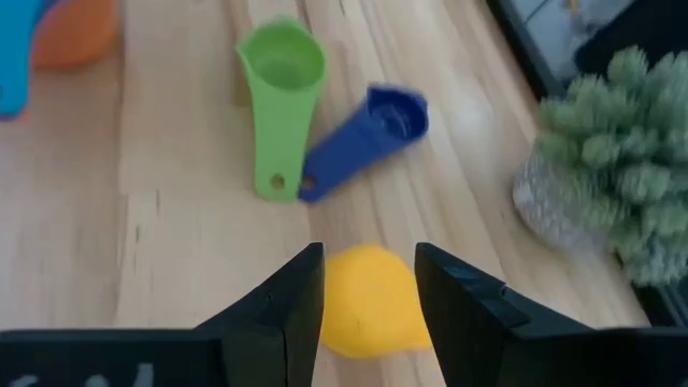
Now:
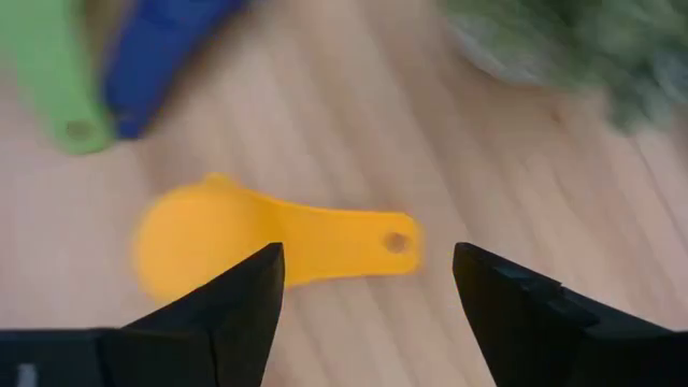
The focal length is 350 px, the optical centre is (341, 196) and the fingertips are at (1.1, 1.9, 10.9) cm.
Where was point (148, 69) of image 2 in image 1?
[342, 162]
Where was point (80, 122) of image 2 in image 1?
[281, 176]
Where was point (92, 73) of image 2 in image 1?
[303, 149]
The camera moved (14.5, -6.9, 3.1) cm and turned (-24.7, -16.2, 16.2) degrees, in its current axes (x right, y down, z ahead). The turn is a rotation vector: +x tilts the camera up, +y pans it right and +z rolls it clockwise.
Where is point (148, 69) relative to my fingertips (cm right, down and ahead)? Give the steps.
In image 1: (342, 162)
Lens distortion: small
Without the rotation = (342, 162) rotated by (24.7, 16.2, -16.2) degrees = (416, -27)
Disparity in x = 416 - 148 = 268 px
Pixels from centre = 416 - 341 = 75 px
Depth = (focal length * move right - pixels from centre * move ahead) / disparity = (350 * 14.5 - 75 * 3.1) / 268 = (5075 - 232.5) / 268 = 4842.5 / 268 = 18.1 cm
Right of the camera: about -10.1 cm
Down from the camera: about -6.7 cm
From the fingertips = (right, down, depth) - fingertips = (-10.1, -6.7, 18.1) - (1.1, 1.9, 10.9) = (-11.2, -8.6, 7.2) cm
Between the fingers? no
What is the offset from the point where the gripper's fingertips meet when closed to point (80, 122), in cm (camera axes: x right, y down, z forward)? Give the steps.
In image 1: (281, 176)
Lens distortion: small
Without the rotation = (281, 176) rotated by (24.7, 16.2, -16.2) degrees = (353, 18)
Disparity in x = 353 - 80 = 273 px
Pixels from centre = 353 - 341 = 12 px
Depth = (focal length * move right - pixels from centre * move ahead) / disparity = (350 * 14.5 - 12 * 3.1) / 273 = (5075 - 37.2) / 273 = 5037.8 / 273 = 18.5 cm
Right of the camera: about -14.0 cm
Down from the camera: about -4.0 cm
From the fingertips = (right, down, depth) - fingertips = (-14.0, -4.0, 18.5) - (1.1, 1.9, 10.9) = (-15.1, -5.9, 7.6) cm
Between the fingers? no
